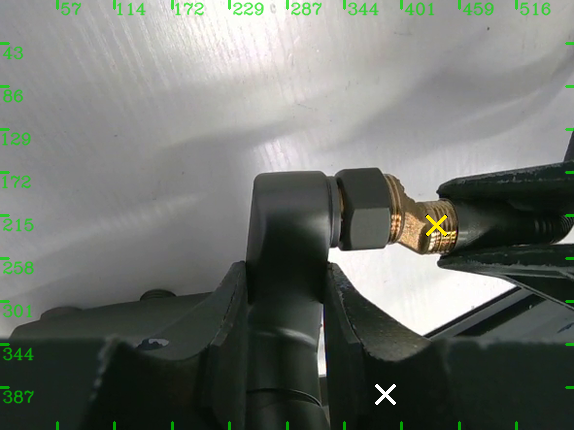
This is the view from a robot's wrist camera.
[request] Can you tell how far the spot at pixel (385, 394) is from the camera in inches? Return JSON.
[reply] {"value_in": 1.9}
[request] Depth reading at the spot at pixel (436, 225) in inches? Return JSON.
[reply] {"value_in": 5.2}
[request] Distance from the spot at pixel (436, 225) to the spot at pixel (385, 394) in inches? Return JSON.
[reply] {"value_in": 3.7}
